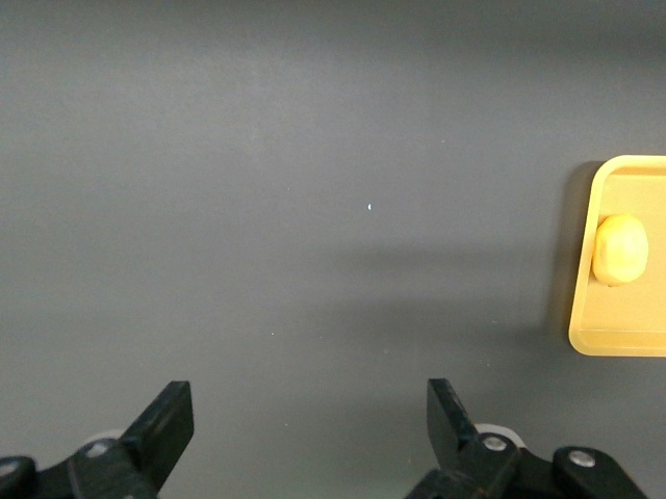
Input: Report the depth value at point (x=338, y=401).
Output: approx. 58.3 cm
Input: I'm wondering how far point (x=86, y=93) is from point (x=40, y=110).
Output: approx. 6.4 cm
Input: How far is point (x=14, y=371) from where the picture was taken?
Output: approx. 57.1 cm
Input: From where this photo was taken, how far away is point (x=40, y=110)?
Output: approx. 49.2 cm
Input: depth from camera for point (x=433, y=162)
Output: approx. 50.7 cm
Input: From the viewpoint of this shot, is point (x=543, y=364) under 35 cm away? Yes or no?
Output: no
